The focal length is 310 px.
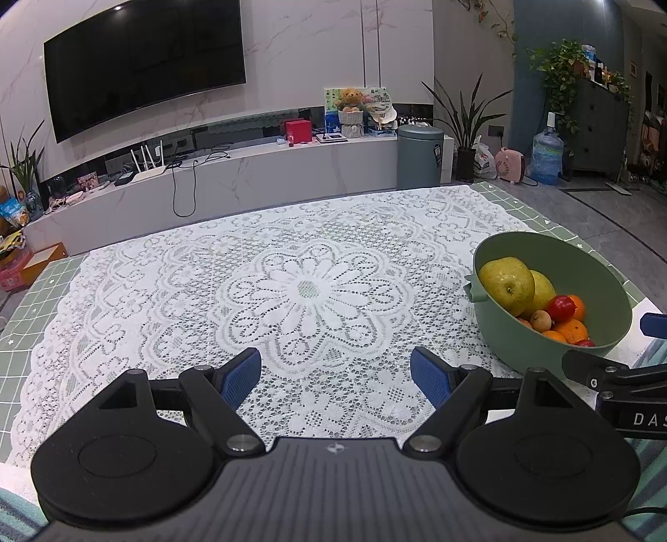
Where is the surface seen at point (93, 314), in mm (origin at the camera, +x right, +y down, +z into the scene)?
(-372, 56, 370)

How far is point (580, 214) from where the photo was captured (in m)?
1.514

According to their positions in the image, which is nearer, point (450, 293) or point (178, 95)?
point (450, 293)

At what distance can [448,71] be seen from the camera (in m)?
1.644

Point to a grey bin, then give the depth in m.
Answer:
(419,156), 1.472 m

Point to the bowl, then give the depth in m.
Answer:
(583, 285), 0.298 m

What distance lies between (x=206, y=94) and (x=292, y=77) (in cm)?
49.8

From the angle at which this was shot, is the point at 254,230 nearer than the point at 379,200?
Yes

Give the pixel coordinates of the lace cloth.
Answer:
(308, 287)

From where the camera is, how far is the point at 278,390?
10.89 inches

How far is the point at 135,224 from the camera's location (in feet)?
4.764

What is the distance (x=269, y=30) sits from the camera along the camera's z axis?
1.281 meters

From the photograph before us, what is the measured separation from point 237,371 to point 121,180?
1813 millimetres

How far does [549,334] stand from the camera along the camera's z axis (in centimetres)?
25.3

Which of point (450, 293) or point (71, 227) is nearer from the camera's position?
point (450, 293)

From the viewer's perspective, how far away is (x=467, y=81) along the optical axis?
5.576 feet

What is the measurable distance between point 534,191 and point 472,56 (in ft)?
3.464

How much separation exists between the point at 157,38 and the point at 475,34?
6.612 feet

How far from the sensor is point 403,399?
26.3cm

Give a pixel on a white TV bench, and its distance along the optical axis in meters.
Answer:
(249,175), 1.511 meters

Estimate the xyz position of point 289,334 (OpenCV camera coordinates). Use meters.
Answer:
(-0.050, 0.062, 0.336)
